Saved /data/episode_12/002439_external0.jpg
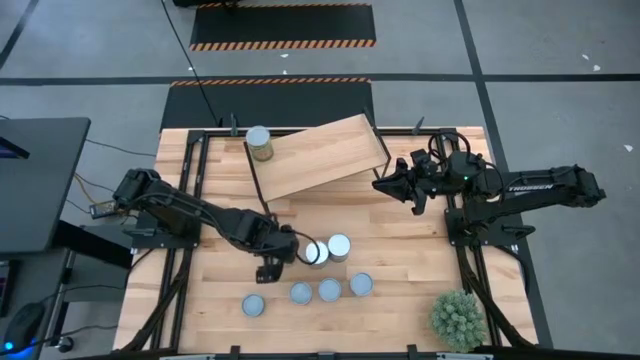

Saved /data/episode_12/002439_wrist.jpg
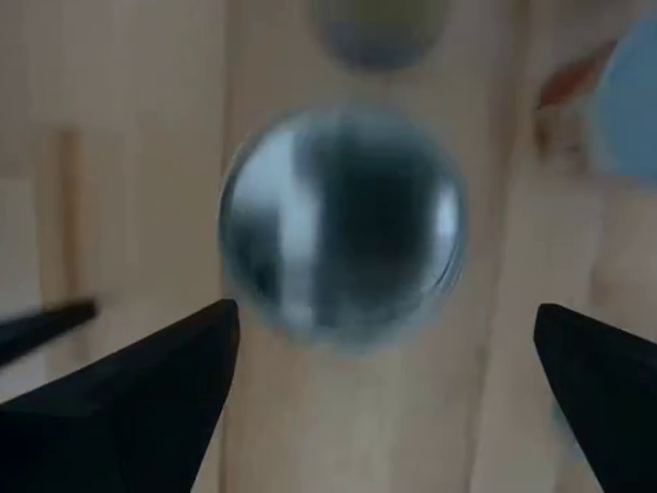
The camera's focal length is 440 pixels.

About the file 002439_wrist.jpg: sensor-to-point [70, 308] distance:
22.9 cm
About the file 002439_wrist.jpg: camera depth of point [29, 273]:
23.3 cm
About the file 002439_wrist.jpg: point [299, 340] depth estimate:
23.0 cm
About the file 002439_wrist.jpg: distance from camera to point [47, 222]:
22.8 cm
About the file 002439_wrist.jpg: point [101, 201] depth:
22.5 cm
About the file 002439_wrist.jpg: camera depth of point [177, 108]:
21.5 cm
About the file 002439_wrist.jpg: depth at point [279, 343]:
23.1 cm
